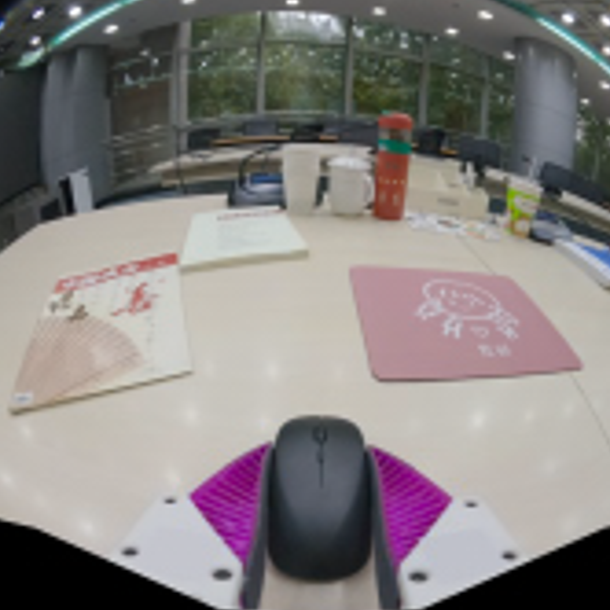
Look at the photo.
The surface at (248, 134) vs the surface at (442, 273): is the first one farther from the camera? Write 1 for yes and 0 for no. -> 1
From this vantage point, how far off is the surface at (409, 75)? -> 4.156 metres
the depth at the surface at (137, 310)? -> 0.336 metres
